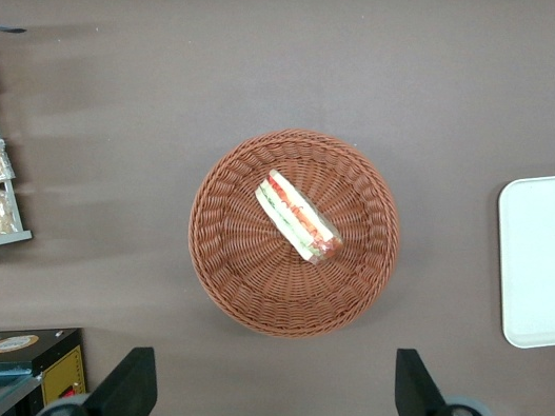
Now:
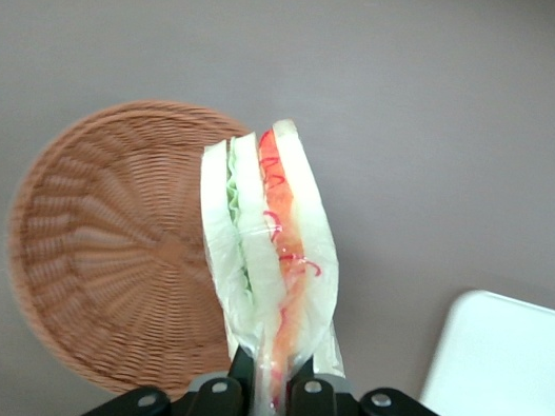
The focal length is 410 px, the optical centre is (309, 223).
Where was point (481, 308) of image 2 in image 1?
[519, 192]
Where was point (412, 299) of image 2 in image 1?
[467, 205]
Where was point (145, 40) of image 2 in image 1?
[223, 102]
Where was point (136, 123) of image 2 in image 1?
[244, 158]
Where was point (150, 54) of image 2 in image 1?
[229, 110]
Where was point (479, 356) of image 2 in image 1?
[531, 227]
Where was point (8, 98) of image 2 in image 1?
[151, 176]
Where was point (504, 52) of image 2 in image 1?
[466, 9]
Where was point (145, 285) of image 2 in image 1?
[284, 264]
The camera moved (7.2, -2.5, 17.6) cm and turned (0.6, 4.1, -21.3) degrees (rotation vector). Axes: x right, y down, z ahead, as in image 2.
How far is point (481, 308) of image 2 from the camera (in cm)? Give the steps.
Same point in image 1: (519, 192)
Lens distortion: small
Corrected for the turn = (519, 192) rotated by (-0.6, -4.1, 21.3) degrees = (480, 268)
Disparity in y = 268 - 308 = -40 px
Pixels from centre = 268 - 223 = 45 px
Depth = (focal length * move down - pixels from centre * move ahead) / disparity = (410 * (-2.5) - 45 * 17.6) / (-40) = (-1025 - 792) / (-40) = -1817 / (-40) = 45.4 cm
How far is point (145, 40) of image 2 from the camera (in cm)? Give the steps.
Same point in image 1: (223, 102)
Lens distortion: small
Corrected for the turn = (223, 102) rotated by (-0.6, -4.1, 21.3) degrees = (243, 76)
Disparity in x = 243 - 145 = 98 px
Pixels from centre = 243 - 309 = -66 px
Depth = (focal length * move right - pixels from centre * move ahead) / disparity = (410 * 7.2 - (-66) * 17.6) / 98 = (2952 - (-1161.6)) / 98 = 4113.6 / 98 = 42.0 cm
